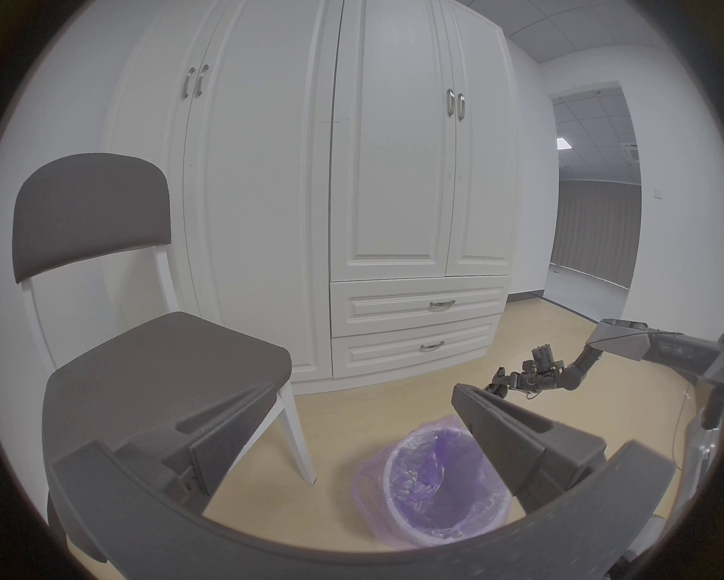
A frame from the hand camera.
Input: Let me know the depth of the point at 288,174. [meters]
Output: About 0.431 metres.
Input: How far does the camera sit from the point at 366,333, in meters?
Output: About 0.642 metres.
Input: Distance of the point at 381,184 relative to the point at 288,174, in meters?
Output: About 0.248 metres.
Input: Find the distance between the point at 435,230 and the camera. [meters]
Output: About 0.589 metres.
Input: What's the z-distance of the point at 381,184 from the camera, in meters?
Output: About 0.500 metres.
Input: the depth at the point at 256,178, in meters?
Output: About 0.413 metres.
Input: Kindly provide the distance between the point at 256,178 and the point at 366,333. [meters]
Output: About 0.556 metres.
